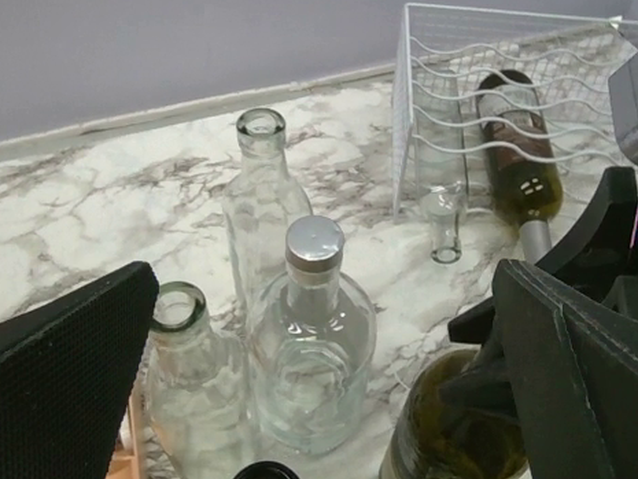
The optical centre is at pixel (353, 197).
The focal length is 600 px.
Q1. Please determine the vector pointing from the gripper's fingertips to the dark bottle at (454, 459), with components in mm along the camera axes (x right, y down, z forward).
A1. 59, 112, 148

